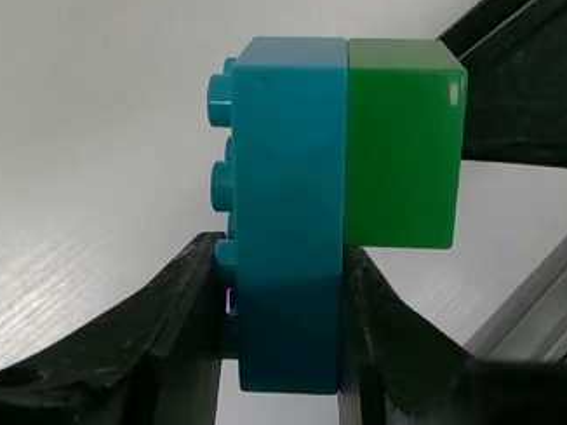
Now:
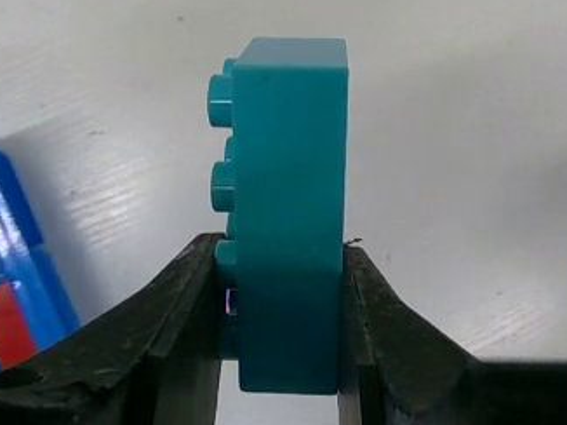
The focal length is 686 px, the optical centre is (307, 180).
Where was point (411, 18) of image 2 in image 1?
[184, 84]
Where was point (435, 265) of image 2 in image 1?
hidden
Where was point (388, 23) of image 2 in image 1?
[162, 96]
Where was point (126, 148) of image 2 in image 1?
out of view
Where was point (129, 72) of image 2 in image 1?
out of view
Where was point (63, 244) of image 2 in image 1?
out of view
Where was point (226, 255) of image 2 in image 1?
on the gripper
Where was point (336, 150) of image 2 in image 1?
moved
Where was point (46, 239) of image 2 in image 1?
out of view
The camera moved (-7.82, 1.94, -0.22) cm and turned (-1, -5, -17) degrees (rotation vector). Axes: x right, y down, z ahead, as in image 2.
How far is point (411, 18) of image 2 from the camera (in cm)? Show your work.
In image 1: (184, 84)
Lens distortion: small
Without the rotation = (184, 84) rotated by (1, 5, 17) degrees = (279, 50)
Shift in x = 279 − 411 = -132 px
Pixels from centre = 279 − 307 = -28 px
Depth = (focal length × move right − pixels from centre × move ahead) ÷ shift = (686 × (-7.82) − (-28) × (-0.22)) ÷ (-132) = (-5364.52 − 6.16) ÷ (-132) = -5370.68 ÷ (-132) = 40.7 cm
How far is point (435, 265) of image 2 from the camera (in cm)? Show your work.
In image 1: hidden, so can't triangulate
Depth by eye ≈ 40.2 cm
